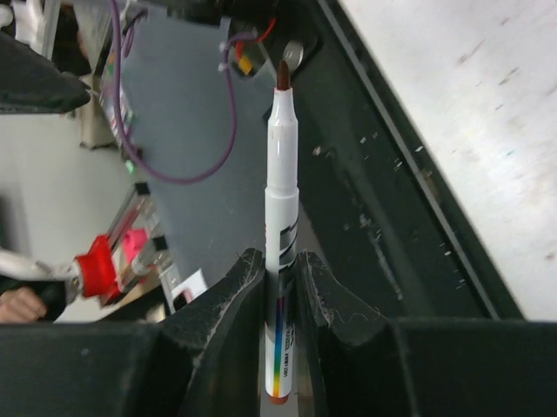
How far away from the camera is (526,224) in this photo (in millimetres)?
263

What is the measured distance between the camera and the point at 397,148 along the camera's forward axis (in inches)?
13.15

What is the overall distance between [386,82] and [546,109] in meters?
0.130

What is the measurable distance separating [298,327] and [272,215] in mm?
43

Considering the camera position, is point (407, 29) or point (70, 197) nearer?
point (407, 29)

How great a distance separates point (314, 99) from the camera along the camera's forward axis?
40.0cm

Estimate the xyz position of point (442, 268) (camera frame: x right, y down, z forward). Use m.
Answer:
(0.139, 0.051, 0.315)

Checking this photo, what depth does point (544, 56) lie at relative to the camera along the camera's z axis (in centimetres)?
24.2

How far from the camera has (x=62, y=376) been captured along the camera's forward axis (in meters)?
0.029

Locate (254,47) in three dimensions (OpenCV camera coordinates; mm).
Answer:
(-29, -198, 462)

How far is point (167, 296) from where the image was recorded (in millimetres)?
770

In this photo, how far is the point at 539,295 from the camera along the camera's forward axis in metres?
0.262

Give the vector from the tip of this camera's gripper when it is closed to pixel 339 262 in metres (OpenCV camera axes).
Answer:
(0.065, 0.040, 0.252)

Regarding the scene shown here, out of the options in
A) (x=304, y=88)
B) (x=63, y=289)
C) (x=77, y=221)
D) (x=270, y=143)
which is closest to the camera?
(x=270, y=143)

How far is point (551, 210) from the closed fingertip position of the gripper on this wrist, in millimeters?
211

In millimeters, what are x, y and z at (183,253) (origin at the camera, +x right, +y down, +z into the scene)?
(-173, 82, 693)

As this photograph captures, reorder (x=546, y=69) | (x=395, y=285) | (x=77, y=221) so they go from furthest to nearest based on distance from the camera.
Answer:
(x=77, y=221), (x=395, y=285), (x=546, y=69)

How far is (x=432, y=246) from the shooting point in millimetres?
320

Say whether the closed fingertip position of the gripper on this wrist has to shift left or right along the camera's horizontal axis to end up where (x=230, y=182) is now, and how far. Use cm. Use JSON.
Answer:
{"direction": "left", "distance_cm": 6.9}

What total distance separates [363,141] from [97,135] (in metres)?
2.497

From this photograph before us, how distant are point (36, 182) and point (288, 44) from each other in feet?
7.687

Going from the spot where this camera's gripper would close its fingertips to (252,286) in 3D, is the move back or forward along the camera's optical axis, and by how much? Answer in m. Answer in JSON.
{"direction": "back", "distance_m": 0.052}

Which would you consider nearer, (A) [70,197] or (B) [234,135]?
(B) [234,135]

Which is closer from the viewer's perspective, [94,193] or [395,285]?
[395,285]

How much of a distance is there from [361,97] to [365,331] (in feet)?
1.051

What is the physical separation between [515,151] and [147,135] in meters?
0.658

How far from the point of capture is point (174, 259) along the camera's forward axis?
2.374 ft
